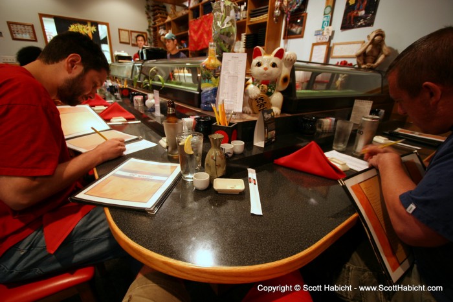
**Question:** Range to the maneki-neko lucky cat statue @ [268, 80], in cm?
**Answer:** 90.5 centimetres

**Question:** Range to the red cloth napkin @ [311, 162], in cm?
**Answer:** 72.5 centimetres

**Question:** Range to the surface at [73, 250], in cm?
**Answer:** 58.3 centimetres

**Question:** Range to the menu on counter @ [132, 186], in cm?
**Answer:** 60.2 centimetres

